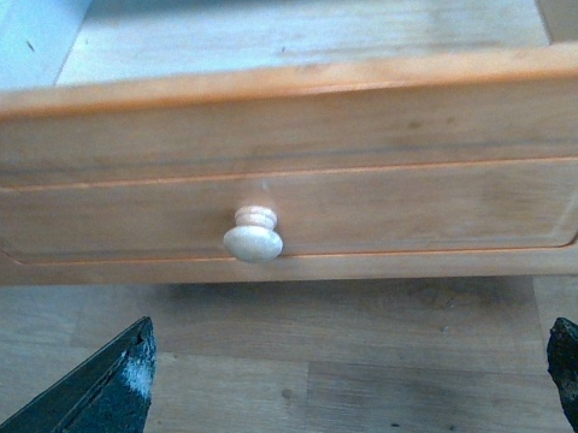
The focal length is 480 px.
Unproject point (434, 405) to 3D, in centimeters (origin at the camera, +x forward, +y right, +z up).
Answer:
(46.2, 14.2, -18.6)

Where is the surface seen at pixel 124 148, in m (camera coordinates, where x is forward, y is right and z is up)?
(0.174, -0.059, 0.024)

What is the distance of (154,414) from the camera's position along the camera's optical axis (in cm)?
50.3

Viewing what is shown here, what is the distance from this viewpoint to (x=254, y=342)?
0.528 meters

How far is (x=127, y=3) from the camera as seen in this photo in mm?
376

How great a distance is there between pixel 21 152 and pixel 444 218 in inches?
6.61

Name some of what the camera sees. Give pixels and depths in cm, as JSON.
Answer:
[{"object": "knob", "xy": [253, 236], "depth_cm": 19.5}]

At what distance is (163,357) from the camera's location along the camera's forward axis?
1.762 feet

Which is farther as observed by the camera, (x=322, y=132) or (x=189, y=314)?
(x=189, y=314)

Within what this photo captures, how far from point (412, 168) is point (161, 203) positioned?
0.103 meters

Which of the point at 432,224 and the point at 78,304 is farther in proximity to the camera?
the point at 78,304

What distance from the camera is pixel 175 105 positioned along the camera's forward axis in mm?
154

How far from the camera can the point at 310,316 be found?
20.99 inches

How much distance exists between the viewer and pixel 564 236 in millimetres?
209

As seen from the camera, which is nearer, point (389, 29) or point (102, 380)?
point (102, 380)

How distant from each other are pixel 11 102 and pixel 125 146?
0.040 metres

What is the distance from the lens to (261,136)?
0.537 ft
